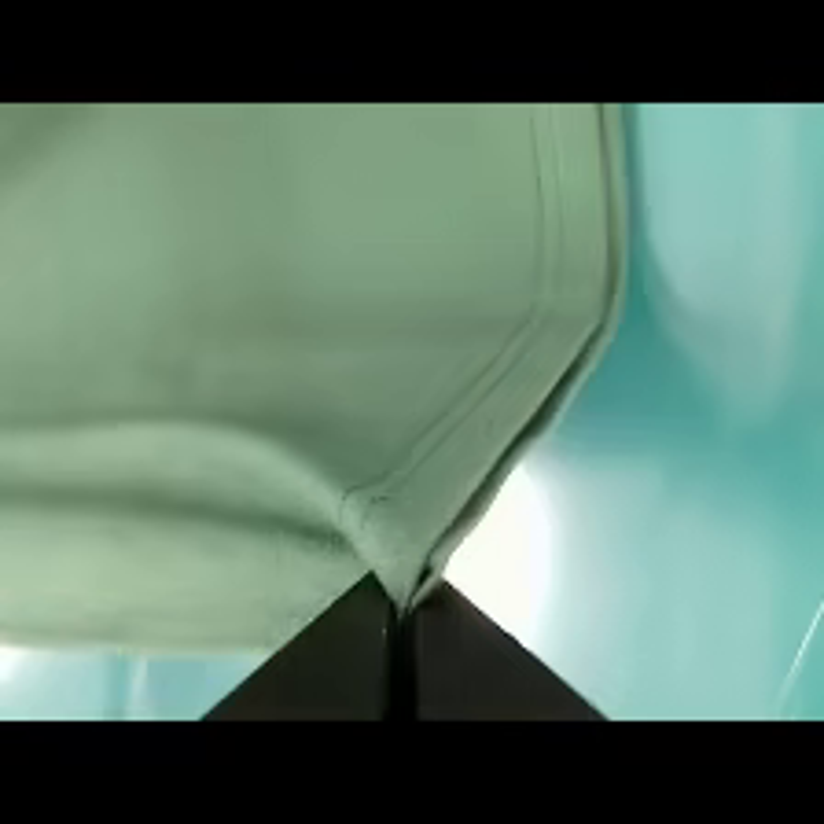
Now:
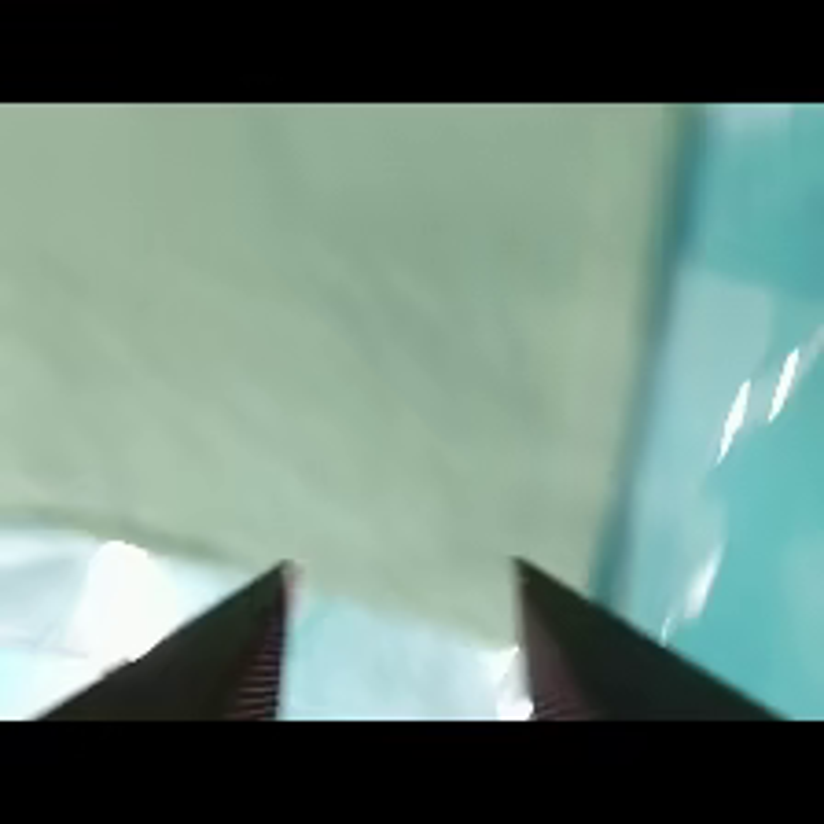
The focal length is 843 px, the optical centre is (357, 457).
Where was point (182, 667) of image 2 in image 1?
on the gripper
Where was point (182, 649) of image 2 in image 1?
on the gripper
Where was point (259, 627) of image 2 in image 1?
on the gripper
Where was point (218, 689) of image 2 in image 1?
on the gripper
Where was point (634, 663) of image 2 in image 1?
on the gripper
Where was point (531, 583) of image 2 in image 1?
on the gripper
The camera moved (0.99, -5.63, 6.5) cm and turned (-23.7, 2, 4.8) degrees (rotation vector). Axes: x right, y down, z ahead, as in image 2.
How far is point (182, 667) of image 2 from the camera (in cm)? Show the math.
Match in image 1: it moves with the camera, so can't triangulate
Depth by eye ≈ 11.8 cm
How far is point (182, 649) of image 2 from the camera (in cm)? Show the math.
Match in image 1: it moves with the camera, so can't triangulate
Depth by eye ≈ 12.4 cm
